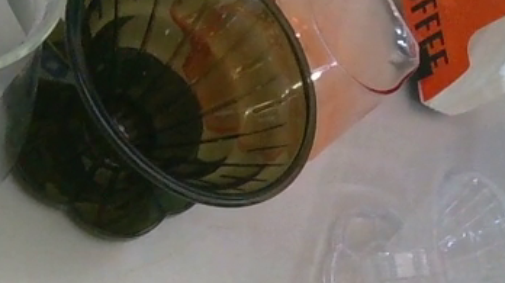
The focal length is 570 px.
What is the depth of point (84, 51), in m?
0.178
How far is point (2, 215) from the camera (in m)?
0.220
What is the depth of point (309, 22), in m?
0.250
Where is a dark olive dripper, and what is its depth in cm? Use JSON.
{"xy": [174, 103], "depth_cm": 26.2}
